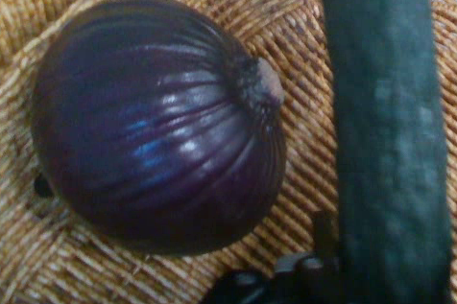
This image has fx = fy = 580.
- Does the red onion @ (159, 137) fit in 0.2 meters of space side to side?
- yes
